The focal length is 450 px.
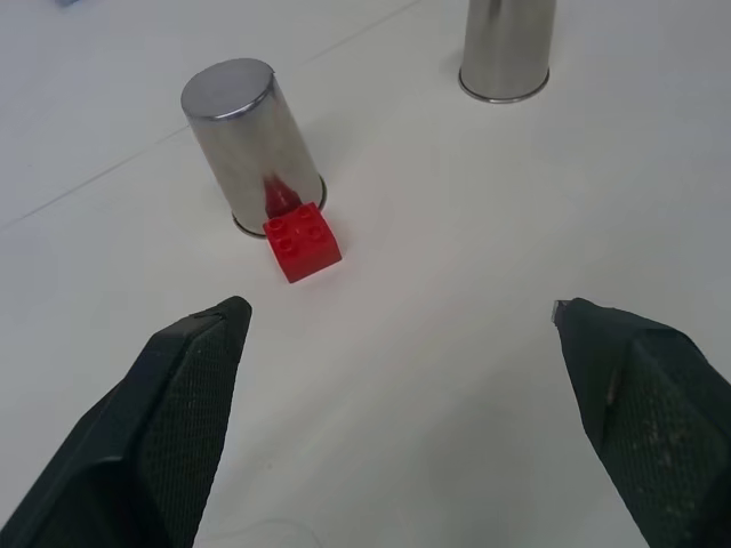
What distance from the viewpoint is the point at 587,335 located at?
0.279 feet

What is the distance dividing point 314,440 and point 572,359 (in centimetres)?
12.8

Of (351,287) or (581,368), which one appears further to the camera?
(351,287)

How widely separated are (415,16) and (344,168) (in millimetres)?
170

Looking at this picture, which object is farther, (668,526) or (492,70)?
(492,70)

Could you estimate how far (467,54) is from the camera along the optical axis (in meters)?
0.29

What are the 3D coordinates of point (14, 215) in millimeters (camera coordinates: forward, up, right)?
(312, 43, -247)

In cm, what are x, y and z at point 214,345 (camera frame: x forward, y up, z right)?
(8.1, -1.3, -2.7)

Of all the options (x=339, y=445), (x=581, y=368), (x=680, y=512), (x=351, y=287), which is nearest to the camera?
(x=680, y=512)

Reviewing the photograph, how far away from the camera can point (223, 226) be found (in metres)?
0.27

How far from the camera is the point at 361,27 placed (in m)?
0.36

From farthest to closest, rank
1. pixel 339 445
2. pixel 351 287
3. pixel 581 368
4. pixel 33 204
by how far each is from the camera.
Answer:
pixel 33 204 → pixel 351 287 → pixel 339 445 → pixel 581 368

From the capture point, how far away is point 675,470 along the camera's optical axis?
0.06 metres

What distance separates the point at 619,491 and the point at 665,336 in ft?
0.09

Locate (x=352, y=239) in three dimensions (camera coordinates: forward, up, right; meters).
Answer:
(0.252, 0.021, -0.007)

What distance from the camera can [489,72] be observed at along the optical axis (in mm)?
284

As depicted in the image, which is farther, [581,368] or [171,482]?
[581,368]

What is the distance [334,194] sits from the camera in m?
0.27

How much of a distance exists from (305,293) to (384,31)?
0.789 ft

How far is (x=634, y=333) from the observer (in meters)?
0.07

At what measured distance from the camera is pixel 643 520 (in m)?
0.07

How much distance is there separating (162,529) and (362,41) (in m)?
0.37
